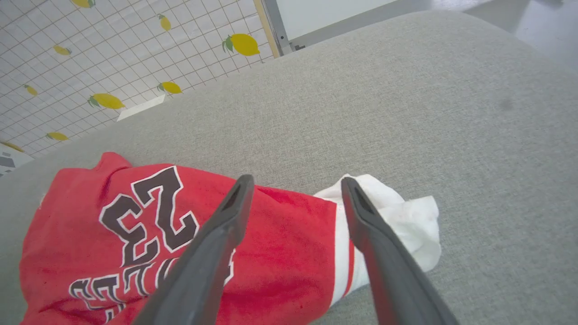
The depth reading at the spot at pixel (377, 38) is 31.9 centimeters.
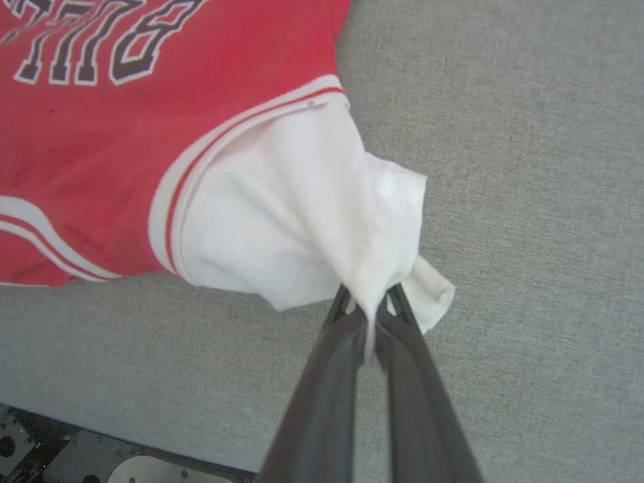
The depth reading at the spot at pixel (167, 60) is 15.5 centimeters.
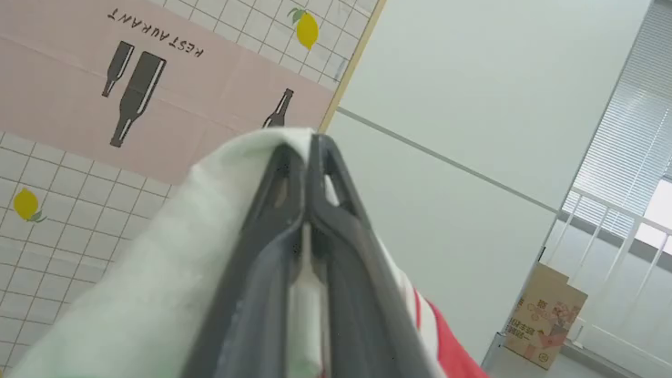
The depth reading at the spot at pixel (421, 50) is 131.2 centimeters.
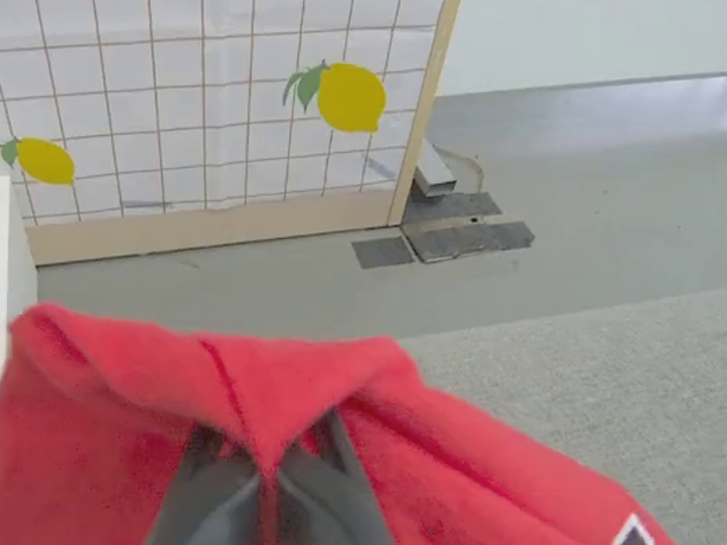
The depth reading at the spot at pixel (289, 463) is 8.6 centimeters.
